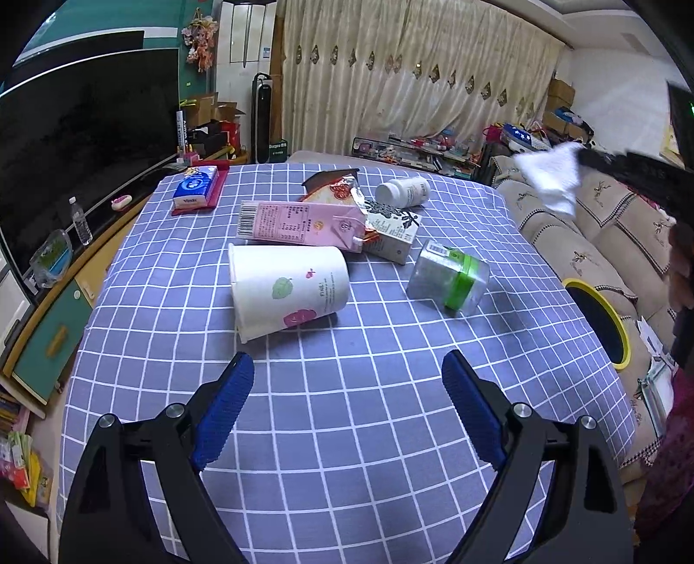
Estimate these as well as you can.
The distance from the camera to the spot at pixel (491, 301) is 26 centimetres.
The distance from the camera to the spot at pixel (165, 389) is 15 centimetres.
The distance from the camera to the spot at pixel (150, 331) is 18 centimetres.
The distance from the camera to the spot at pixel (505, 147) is 184 centimetres.
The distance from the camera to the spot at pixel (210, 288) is 23 centimetres.
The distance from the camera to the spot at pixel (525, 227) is 141 centimetres.
